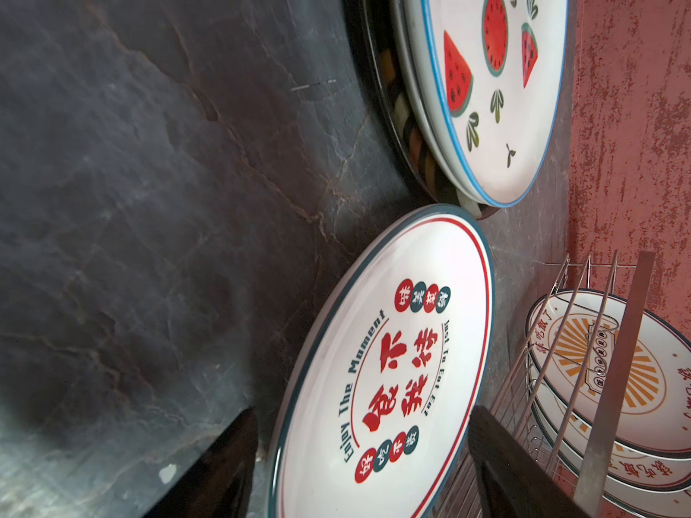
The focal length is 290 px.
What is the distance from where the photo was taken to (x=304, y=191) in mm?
131

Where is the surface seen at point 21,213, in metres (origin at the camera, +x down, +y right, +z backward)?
(-0.011, -0.082, -0.079)

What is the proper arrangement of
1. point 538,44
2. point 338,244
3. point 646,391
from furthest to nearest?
point 646,391
point 538,44
point 338,244

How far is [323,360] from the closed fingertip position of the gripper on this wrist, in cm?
3.6

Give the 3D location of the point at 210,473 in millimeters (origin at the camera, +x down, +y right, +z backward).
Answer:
(47, -31, -71)

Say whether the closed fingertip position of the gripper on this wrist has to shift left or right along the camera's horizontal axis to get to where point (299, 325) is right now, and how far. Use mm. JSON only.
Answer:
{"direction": "left", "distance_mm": 26}

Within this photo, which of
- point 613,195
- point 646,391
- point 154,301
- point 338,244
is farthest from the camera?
point 613,195

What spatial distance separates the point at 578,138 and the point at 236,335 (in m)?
0.551

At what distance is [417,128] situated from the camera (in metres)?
0.135

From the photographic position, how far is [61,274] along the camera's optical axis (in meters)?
0.086

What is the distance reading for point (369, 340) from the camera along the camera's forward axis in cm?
15.2

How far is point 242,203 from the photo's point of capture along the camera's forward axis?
0.115 m

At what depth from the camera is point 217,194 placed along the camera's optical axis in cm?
10.8

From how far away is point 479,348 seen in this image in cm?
23.0

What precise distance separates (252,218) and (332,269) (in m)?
0.047

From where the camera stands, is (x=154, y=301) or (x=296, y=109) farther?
(x=296, y=109)

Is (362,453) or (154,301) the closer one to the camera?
(154,301)

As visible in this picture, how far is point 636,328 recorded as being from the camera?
256 mm

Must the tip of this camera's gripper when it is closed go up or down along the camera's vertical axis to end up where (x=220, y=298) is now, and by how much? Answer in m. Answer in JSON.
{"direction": "up", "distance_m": 0.037}

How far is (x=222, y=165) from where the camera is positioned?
10.8cm

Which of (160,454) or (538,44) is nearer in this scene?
(160,454)

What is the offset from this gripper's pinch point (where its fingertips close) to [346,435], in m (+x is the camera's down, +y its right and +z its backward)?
(0.037, -0.004, -0.061)

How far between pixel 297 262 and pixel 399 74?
0.287 feet

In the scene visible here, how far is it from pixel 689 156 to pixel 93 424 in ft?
2.005

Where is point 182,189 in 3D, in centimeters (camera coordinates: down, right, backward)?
(-2.2, -5.4, -10.1)

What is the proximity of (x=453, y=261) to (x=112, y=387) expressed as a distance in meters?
0.172

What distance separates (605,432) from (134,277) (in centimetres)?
30.1
